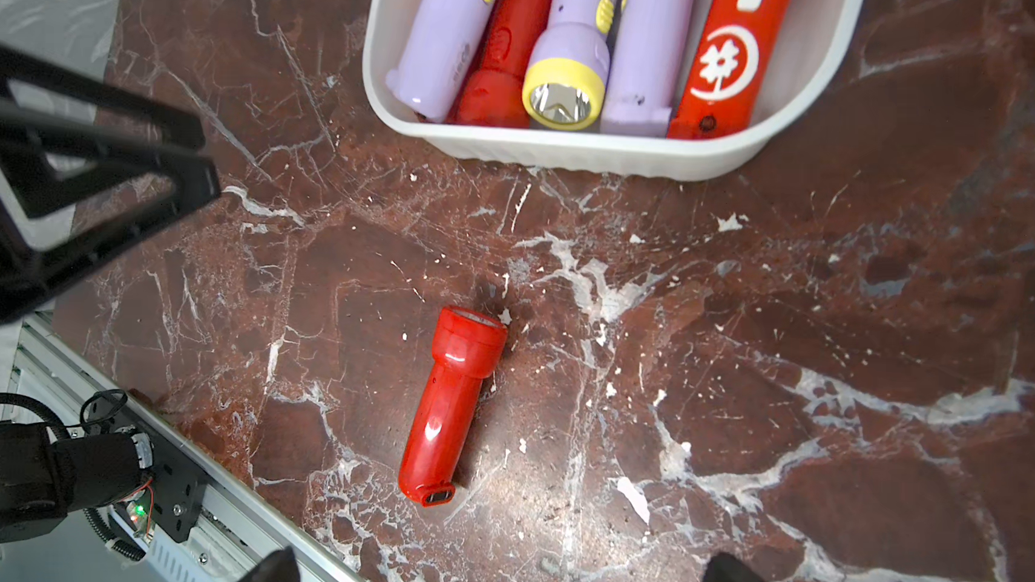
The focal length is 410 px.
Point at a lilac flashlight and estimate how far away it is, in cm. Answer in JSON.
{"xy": [427, 77], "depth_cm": 23.5}
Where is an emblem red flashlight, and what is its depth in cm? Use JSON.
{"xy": [733, 49], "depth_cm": 19.9}
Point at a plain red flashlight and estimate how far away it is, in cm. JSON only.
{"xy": [471, 334], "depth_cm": 24.4}
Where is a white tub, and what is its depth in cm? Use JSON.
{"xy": [592, 145], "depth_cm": 19.5}
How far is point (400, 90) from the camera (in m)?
0.242
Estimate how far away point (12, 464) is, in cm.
32.8
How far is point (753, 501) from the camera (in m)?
0.222
